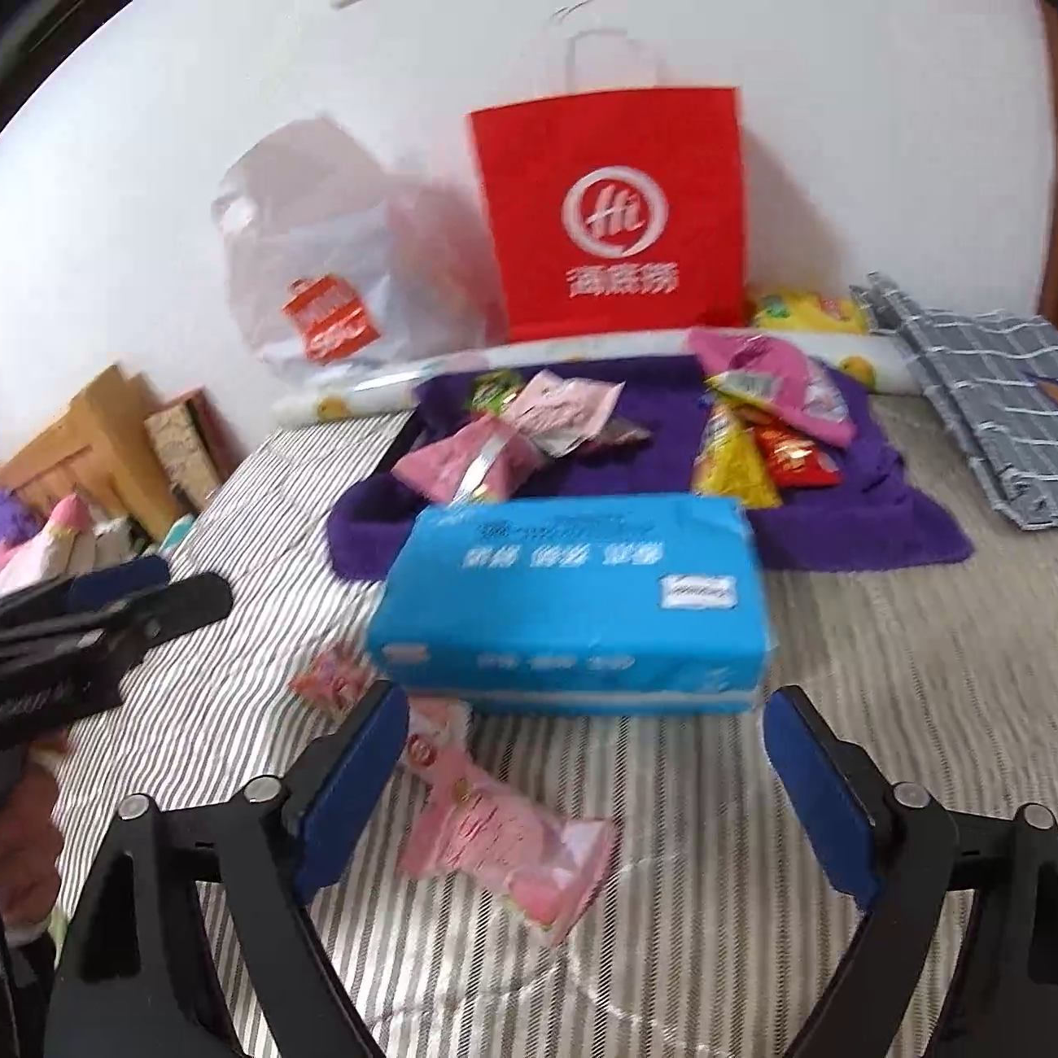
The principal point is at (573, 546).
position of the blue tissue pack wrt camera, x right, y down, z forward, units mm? (-1, 18, 181)
